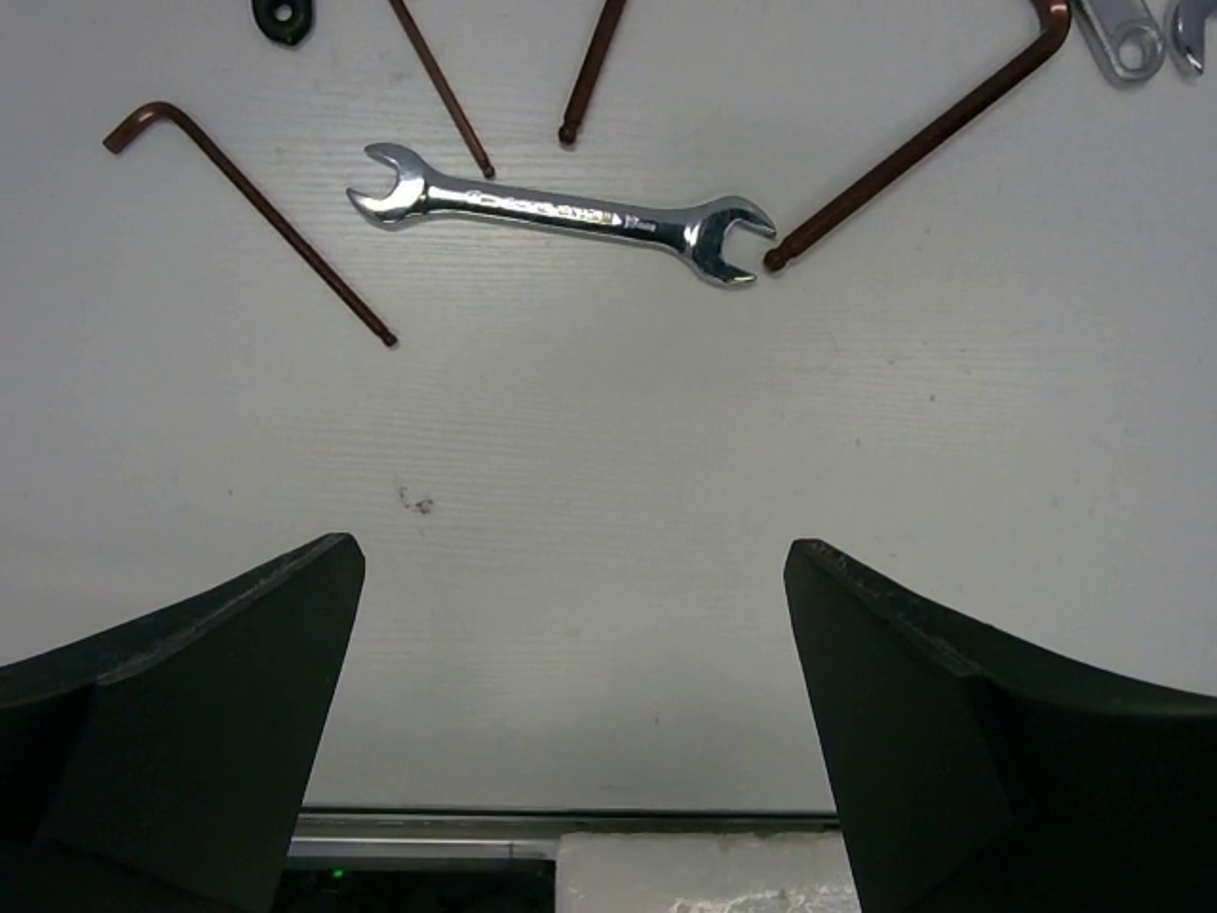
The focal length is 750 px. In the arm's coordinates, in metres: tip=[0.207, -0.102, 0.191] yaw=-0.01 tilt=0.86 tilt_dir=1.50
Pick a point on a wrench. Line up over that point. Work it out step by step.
Wrench: at (691, 233)
Going straight down, the gripper lands at: (560, 495)
Gap right in the image ≈ 0.056 m
Gap up in the image ≈ 0.115 m
Image right, in the arm's axes = (cos(yaw), sin(yaw)) = (cos(-0.01), sin(-0.01)) = (1.000, -0.010)
Image up, in the arm's axes = (-sin(yaw), cos(yaw)) = (0.010, 1.000)
Move = gap right × image right + gap up × image up = 0.056 × (1.000, -0.010) + 0.115 × (0.010, 1.000) = (0.057, 0.114) m
New position = tip + move = (0.207, -0.102) + (0.057, 0.114) = (0.264, 0.012) m
Distance to move = √(0.057² + 0.114²) = 0.127 m
Lined up already (within 0.02 m)? 0.127 ≥ 0.02, so no
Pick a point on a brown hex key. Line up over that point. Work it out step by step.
Brown hex key: at (141, 118)
Going straight down, the gripper lands at: (560, 495)
Gap right in the image ≈ -0.178 m
Gap up in the image ≈ 0.158 m
Image right, in the arm's axes = (cos(yaw), sin(yaw)) = (cos(-0.01), sin(-0.01)) = (1.000, -0.010)
Image up, in the arm's axes = (-sin(yaw), cos(yaw)) = (0.010, 1.000)
Move = gap right × image right + gap up × image up = -0.178 × (1.000, -0.010) + 0.158 × (0.010, 1.000) = (-0.176, 0.160) m
New position = tip + move = (0.207, -0.102) + (-0.176, 0.160) = (0.031, 0.058) m
Distance to move = √((-0.176)² + 0.160²) = 0.238 m
Lined up already (within 0.02 m)? 0.238 ≥ 0.02, so no
